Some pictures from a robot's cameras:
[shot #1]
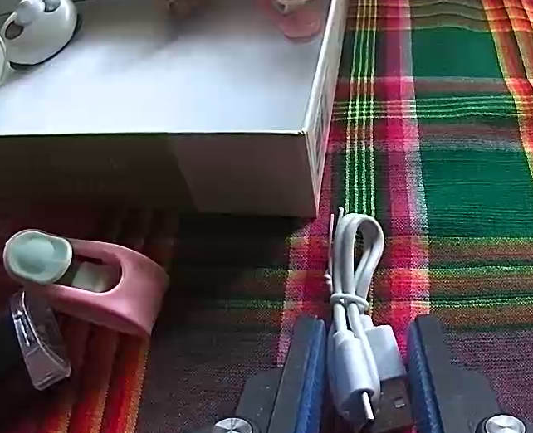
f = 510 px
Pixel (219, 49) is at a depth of 21 cm.
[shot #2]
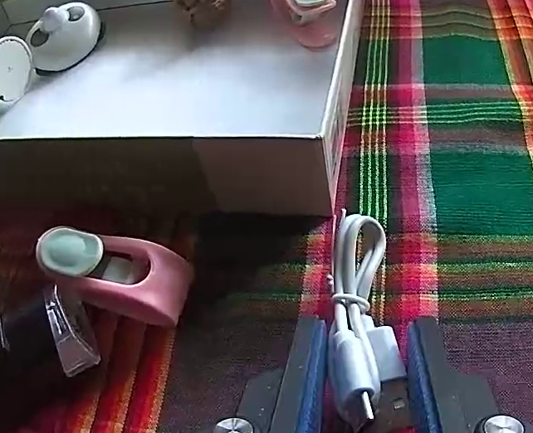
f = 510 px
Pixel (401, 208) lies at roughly 16 cm from the camera.
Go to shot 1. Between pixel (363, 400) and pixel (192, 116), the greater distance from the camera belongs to pixel (192, 116).
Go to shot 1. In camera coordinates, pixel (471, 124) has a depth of 16 cm.
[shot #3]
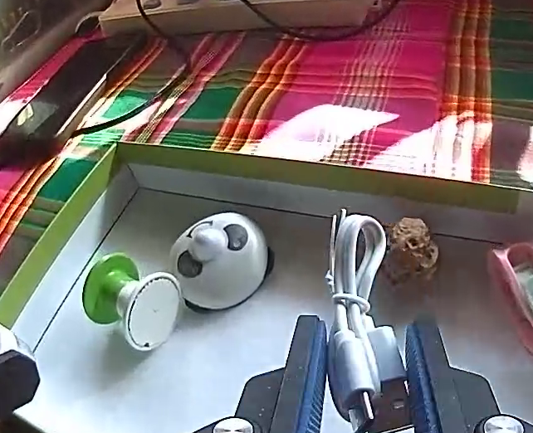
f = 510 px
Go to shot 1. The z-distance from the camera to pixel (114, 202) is 16 cm.
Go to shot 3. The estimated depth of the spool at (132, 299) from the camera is 19 cm.
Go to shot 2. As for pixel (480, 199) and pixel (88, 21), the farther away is pixel (88, 21).
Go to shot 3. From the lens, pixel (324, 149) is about 27 cm away.
